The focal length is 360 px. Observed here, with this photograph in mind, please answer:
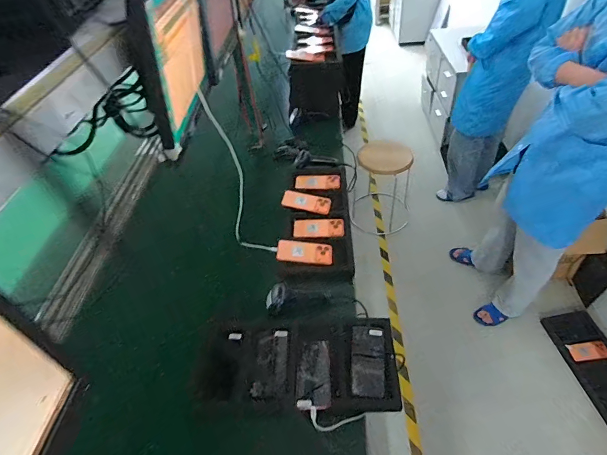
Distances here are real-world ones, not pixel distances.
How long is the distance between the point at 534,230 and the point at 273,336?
1.014 meters

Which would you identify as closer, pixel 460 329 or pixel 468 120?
pixel 460 329

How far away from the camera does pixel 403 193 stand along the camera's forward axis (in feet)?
7.117

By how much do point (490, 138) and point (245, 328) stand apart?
5.785 feet

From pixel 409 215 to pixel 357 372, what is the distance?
4.906 ft

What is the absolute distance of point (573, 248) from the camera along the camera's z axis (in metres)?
1.493

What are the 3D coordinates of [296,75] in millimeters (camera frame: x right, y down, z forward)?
(-27, -702, 1650)

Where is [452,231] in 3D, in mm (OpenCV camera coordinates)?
(908, 28, 2114)

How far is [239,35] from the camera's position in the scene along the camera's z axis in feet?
4.271

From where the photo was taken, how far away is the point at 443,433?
132.0 centimetres

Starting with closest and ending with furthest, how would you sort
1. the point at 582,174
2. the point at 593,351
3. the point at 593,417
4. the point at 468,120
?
the point at 582,174 < the point at 593,417 < the point at 593,351 < the point at 468,120

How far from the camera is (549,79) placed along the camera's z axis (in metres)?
1.035

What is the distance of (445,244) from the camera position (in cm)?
209.4

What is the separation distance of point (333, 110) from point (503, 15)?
895 mm

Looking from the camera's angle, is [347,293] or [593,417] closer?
[347,293]

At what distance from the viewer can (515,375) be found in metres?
1.405

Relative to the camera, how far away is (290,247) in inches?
42.62

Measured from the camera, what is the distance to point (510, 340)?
148.0 centimetres

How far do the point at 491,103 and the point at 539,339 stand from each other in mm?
1191

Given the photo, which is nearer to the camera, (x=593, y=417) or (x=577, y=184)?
(x=577, y=184)

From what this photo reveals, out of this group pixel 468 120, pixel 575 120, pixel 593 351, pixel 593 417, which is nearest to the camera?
pixel 575 120

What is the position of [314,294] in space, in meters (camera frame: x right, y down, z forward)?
(0.031, 0.179, 0.951)

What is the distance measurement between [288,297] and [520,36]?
1.644 metres
